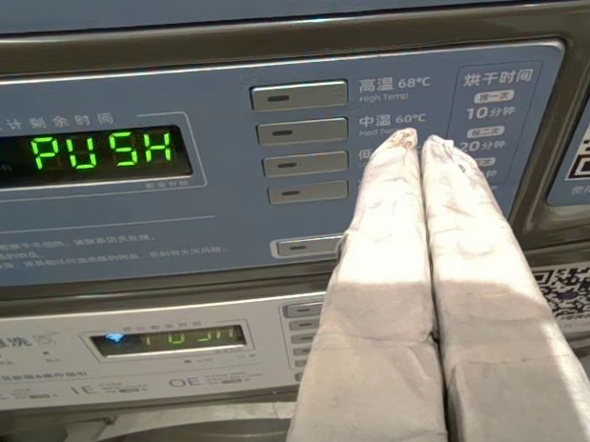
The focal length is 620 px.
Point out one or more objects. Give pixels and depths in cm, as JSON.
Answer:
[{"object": "panel", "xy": [38, 247], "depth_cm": 24.0}]

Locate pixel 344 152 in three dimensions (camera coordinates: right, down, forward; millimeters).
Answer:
(17, -22, 205)

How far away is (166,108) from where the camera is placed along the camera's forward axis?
18.6 cm

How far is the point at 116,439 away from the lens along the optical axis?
55.5 centimetres

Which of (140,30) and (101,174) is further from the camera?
(101,174)

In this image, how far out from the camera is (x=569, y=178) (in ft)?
0.782

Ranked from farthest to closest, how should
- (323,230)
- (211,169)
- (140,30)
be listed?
(323,230), (211,169), (140,30)

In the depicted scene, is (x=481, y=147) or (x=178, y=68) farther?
(x=481, y=147)

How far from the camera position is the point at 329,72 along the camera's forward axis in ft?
0.584

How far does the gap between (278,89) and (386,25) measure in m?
0.036

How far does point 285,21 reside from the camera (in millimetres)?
164

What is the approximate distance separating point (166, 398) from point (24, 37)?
0.837 feet

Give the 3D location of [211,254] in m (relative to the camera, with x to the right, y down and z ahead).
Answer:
(-0.032, 0.013, 0.251)

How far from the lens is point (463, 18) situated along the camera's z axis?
167 millimetres

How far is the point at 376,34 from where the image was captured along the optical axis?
0.169 metres

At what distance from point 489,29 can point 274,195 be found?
9.2 cm

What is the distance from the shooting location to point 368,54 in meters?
0.174
